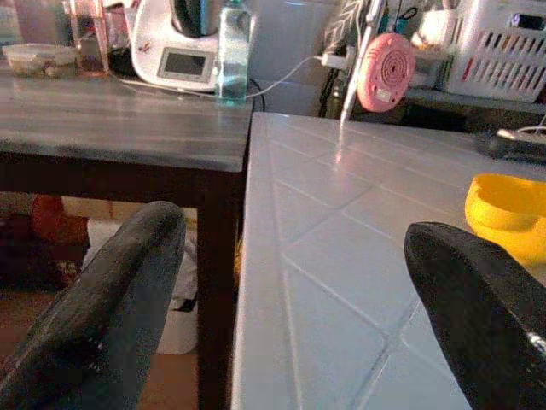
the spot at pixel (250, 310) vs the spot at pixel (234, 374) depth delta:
31 millimeters
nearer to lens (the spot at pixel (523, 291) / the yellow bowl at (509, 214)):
the spot at pixel (523, 291)
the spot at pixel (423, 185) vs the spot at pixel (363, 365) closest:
the spot at pixel (363, 365)
